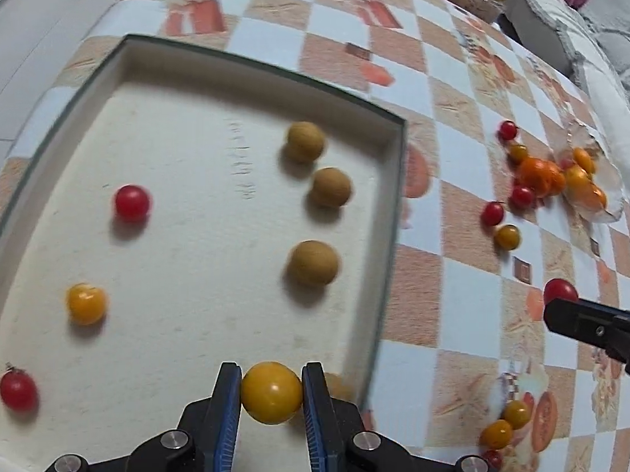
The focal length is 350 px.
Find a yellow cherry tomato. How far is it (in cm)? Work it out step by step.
Pixel: (270, 388)
Edges: (249, 413), (292, 371)
Apparent size = √((292 − 249)² + (413 − 371)²) = 60 px
True size ≈ 2.0 cm
Distance = focal length × true size ÷ apparent size = 350 × 2.0 ÷ 60 = 11.7 cm
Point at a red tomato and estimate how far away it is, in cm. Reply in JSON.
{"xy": [16, 386], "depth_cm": 13.8}
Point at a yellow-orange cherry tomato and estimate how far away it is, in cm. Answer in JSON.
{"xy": [495, 437], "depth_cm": 19.0}
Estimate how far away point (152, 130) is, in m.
0.204
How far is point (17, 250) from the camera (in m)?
0.164
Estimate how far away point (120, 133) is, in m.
0.200
